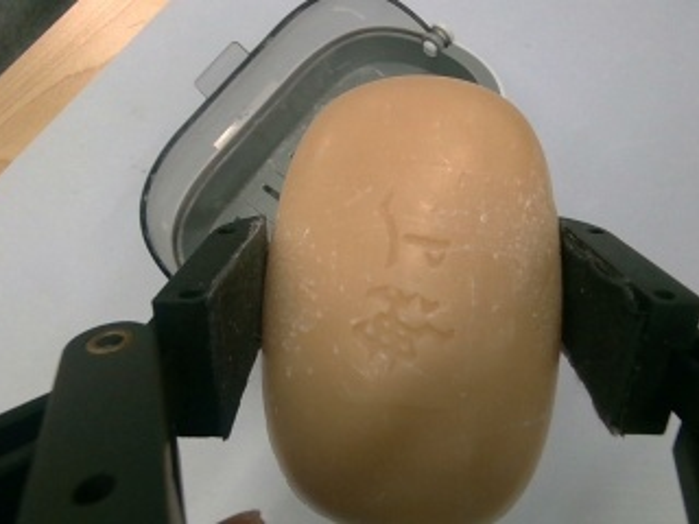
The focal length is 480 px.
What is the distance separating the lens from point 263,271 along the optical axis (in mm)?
96

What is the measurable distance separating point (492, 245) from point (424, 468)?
0.04m

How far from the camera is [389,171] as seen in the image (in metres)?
0.08

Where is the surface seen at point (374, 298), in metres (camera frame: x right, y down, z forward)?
(0.004, 0.006, 0.077)

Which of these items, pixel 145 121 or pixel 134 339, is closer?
pixel 134 339

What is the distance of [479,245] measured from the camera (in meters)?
0.08

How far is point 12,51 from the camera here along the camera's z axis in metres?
1.11

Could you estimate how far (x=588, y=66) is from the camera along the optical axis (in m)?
0.21

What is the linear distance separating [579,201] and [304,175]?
0.15 m

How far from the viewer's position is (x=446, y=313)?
0.07 meters

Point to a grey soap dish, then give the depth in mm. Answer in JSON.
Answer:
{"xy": [208, 164], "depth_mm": 175}

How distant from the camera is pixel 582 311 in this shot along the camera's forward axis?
0.09m

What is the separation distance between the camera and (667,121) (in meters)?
0.20

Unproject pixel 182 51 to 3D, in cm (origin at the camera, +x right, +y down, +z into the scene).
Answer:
(-8.1, -10.2, 23.4)

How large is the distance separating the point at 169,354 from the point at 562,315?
0.240 feet

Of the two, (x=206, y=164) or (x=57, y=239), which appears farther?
(x=57, y=239)
